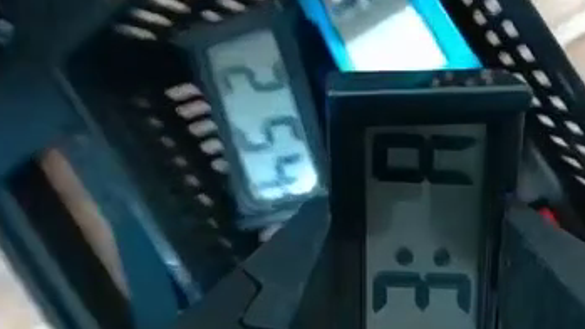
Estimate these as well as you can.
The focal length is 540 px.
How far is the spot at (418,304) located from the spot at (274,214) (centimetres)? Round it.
About 8 centimetres apart.
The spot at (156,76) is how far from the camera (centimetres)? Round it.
18 centimetres or so.
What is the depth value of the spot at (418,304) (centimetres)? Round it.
I'd estimate 10 centimetres.
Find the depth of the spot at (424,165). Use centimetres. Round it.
9 centimetres or so.
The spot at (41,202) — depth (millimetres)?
About 222 millimetres.
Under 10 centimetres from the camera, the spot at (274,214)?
No
